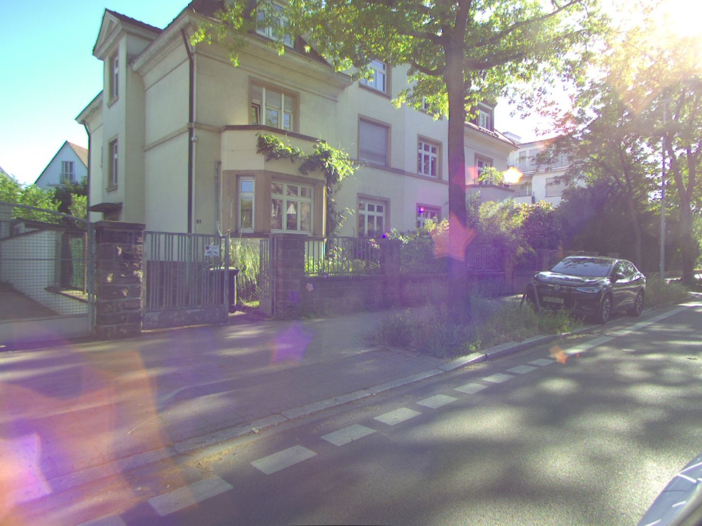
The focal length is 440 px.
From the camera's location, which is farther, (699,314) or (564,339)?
(699,314)

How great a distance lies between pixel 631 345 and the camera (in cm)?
798

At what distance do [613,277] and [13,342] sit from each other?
12490mm

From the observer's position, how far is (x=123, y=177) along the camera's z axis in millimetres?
15666

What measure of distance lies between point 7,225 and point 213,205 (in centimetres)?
1077

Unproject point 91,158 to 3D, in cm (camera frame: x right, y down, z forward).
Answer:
(-1307, -508, 2155)

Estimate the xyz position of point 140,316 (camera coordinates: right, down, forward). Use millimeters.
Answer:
(-3492, 860, 7159)

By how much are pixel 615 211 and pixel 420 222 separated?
13203 millimetres

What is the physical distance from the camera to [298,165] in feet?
46.2

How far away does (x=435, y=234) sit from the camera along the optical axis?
42.5 ft

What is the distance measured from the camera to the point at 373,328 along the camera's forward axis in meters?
8.29

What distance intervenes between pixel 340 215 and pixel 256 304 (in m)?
7.07

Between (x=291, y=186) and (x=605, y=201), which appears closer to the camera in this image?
(x=291, y=186)

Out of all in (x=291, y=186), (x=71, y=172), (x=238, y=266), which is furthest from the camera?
(x=71, y=172)

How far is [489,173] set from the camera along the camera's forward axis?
23.5 m

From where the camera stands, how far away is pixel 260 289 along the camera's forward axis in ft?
33.4

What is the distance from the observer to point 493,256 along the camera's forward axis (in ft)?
55.1

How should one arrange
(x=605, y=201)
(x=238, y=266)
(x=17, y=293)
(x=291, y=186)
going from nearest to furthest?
(x=238, y=266) → (x=17, y=293) → (x=291, y=186) → (x=605, y=201)

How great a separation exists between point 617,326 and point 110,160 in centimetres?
1796

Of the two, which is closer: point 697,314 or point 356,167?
point 697,314

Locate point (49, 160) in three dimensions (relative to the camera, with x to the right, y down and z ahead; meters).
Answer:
(-36.57, -12.01, 51.79)

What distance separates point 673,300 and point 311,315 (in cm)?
1232

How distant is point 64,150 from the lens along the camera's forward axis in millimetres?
52186
